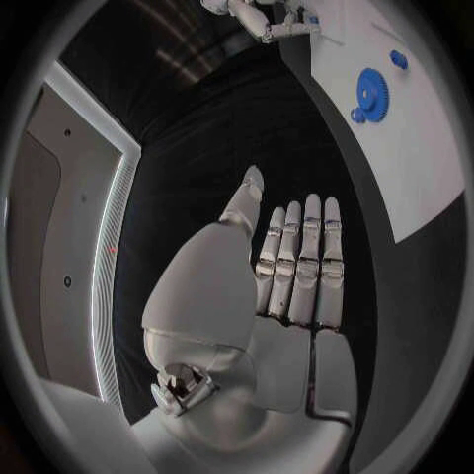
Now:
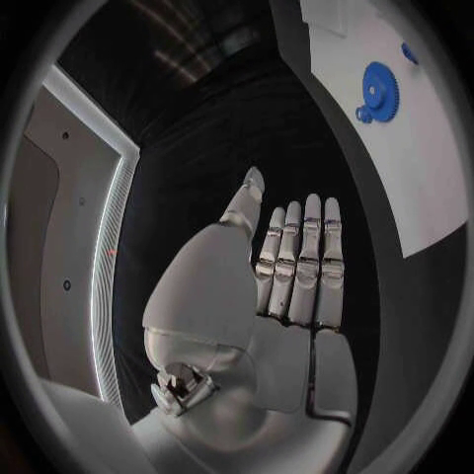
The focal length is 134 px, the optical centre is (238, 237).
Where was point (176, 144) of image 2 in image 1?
[177, 144]
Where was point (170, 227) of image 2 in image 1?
[171, 225]
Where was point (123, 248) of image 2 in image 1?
[124, 246]
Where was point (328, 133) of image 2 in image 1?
[327, 134]
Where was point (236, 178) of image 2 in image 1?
[236, 177]
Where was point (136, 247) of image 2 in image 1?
[137, 245]
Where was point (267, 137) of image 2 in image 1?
[267, 138]
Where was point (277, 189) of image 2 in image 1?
[278, 188]
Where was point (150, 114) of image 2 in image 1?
[152, 113]
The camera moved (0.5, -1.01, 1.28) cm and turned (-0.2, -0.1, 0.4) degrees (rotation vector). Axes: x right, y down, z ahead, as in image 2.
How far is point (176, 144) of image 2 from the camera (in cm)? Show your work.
In image 1: (177, 144)
Lens distortion: too large to triangulate
Depth by eye ≈ 110.1 cm
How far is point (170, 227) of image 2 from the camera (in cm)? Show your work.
In image 1: (171, 225)
Lens distortion: too large to triangulate
Depth by eye ≈ 88.4 cm
